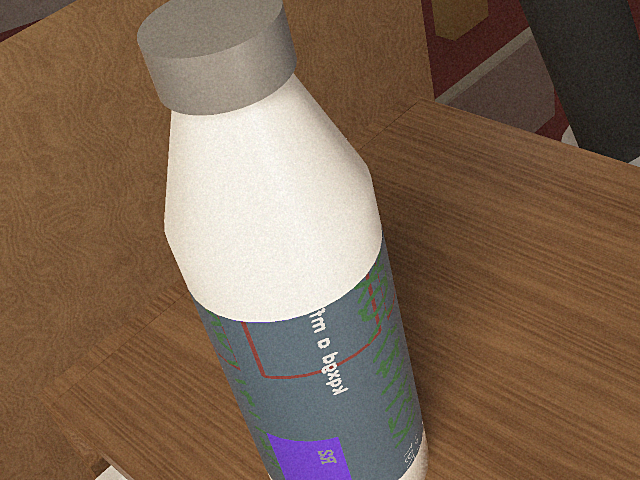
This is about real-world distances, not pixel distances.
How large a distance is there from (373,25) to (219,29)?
746 mm

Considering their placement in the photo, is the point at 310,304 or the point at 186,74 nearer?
the point at 186,74

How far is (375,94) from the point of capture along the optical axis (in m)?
0.933

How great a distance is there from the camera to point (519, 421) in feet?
0.898

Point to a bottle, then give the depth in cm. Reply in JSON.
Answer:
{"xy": [282, 247], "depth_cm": 18.5}

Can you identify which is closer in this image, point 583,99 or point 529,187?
point 529,187

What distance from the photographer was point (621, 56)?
0.550 m

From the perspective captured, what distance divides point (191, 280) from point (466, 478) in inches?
4.51

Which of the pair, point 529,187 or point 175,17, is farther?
point 529,187

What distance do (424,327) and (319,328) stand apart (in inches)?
4.58

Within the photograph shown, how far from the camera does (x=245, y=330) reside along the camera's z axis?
0.201 meters

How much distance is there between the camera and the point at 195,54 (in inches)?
6.47

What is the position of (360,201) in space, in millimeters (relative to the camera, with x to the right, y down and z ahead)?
(9, -9, 194)

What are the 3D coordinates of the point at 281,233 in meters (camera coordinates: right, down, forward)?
(-0.008, -0.001, 0.184)

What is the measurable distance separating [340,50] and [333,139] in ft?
2.297

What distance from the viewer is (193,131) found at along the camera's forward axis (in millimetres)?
179

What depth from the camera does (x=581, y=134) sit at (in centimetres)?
60.5

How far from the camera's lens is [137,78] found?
0.720 metres
